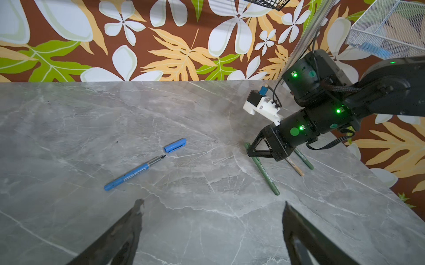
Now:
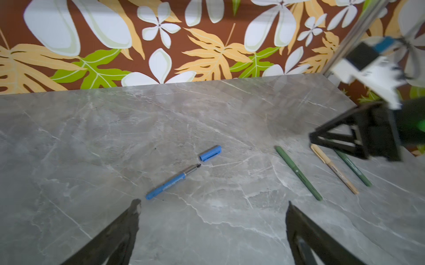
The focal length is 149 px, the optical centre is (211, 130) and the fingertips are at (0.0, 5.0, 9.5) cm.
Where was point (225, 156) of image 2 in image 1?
[190, 147]
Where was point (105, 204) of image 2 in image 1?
[55, 198]
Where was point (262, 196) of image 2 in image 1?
[223, 181]
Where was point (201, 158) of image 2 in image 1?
[166, 150]
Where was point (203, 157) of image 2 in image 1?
[168, 149]
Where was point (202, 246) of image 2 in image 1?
[164, 230]
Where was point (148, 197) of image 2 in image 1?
[107, 188]
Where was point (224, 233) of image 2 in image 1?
[186, 216]
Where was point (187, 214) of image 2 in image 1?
[149, 202]
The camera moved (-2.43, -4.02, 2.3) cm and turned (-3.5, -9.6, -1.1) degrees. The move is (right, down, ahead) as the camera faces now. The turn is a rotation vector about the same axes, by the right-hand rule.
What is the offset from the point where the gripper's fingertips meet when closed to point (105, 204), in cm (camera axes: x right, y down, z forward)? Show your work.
Same point in image 1: (55, 198)
Lens distortion: small
Without the rotation = (55, 198) rotated by (3.5, 9.6, 1.1) degrees = (102, 177)
Disparity in y = 177 - 204 = -27 px
Pixels from centre = 177 - 130 = 47 px
Depth = (focal length · move down - pixels from centre · move ahead) / disparity = (149 · (-4.02) - 47 · 2.3) / (-27) = (-598.98 - 108.1) / (-27) = -707.08 / (-27) = 26.2 cm
Right of the camera ≈ -18.6 cm
Down from the camera ≈ 12.2 cm
Offset = (right, down, depth) - fingertips = (-18.6, 12.2, 26.2) - (0.0, 5.0, 9.5) = (-18.6, 7.2, 16.7) cm
Between the fingers? no
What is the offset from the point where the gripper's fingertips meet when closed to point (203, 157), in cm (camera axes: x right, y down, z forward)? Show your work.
Same point in image 1: (168, 149)
Lens distortion: small
Without the rotation = (168, 149) rotated by (3.5, 9.6, 1.1) degrees = (194, 139)
Disparity in y = 139 - 157 = -18 px
Pixels from centre = 139 - 130 = 9 px
Depth = (focal length · move down - pixels from centre · move ahead) / disparity = (149 · (-4.02) - 9 · 2.3) / (-18) = (-598.98 - 20.7) / (-18) = -619.68 / (-18) = 34.4 cm
Right of the camera ≈ -1.8 cm
Down from the camera ≈ 5.8 cm
Offset = (right, down, depth) - fingertips = (-1.8, 5.8, 34.4) - (0.0, 5.0, 9.5) = (-1.8, 0.8, 24.9) cm
Between the fingers? no
